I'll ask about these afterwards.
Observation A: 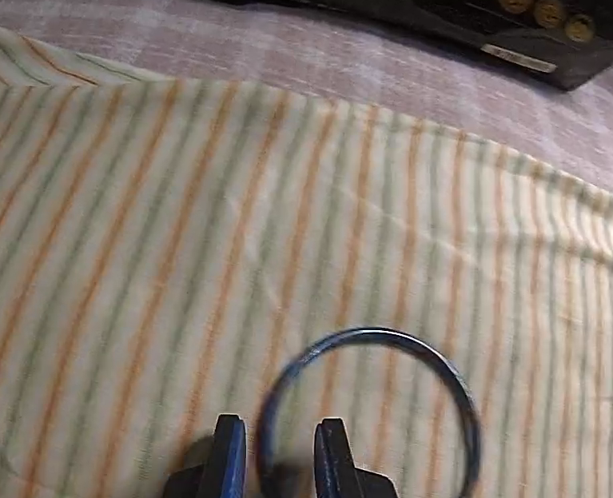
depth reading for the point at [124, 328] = 12.7 cm
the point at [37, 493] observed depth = 10.1 cm
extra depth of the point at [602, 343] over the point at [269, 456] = 4.8 cm
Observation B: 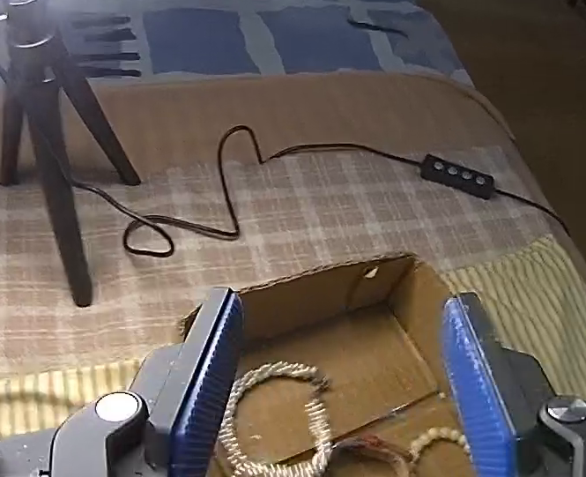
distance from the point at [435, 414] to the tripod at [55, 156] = 28.7 cm
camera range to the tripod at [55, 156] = 29.2 cm
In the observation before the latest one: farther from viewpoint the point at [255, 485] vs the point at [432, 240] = the point at [432, 240]
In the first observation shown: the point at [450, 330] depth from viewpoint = 15.5 cm
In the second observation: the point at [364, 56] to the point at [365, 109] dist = 11.1 cm
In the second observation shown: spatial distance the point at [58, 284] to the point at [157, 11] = 37.1 cm
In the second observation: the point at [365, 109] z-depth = 52.1 cm
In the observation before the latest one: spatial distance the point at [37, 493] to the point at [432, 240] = 14.6 cm
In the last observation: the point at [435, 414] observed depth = 34.2 cm
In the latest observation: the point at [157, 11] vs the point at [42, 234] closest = the point at [42, 234]
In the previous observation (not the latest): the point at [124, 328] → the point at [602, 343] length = 17.7 cm
